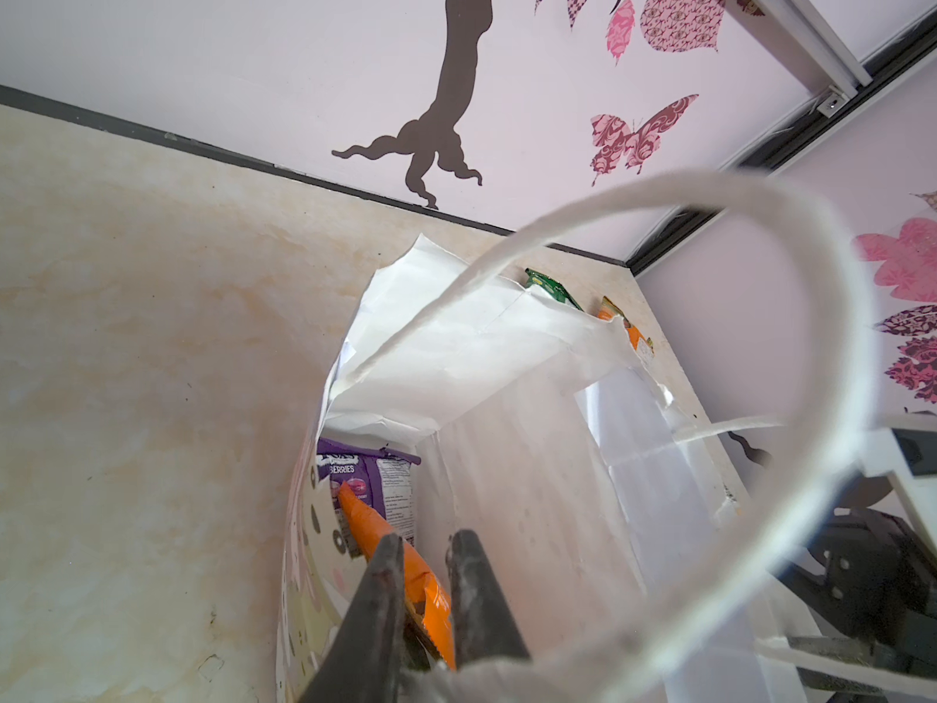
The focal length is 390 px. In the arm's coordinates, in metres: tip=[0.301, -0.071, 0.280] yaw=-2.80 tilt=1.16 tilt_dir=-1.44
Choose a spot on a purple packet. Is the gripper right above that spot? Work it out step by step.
Purple packet: pixel (373, 470)
Where the gripper would land: (262, 624)
Error right in the image ≈ 0.058 m
Error up in the image ≈ 0.098 m
Image right, in the arm's axes = (cos(yaw), sin(yaw)) = (cos(-2.80), sin(-2.80)) = (-0.942, -0.335)
Image up, in the arm's axes = (-sin(yaw), cos(yaw)) = (0.335, -0.942)
Move = error right × image right + error up × image up = 0.058 × (-0.942, -0.335) + 0.098 × (0.335, -0.942) = (-0.022, -0.112) m
Target = tip + move = (0.301, -0.071) + (-0.022, -0.112) = (0.279, -0.183) m
Length of the move = √((-0.022)² + (-0.112)²) = 0.114 m
Lined up (within 0.02 m)? 0.114 ≥ 0.02, so no
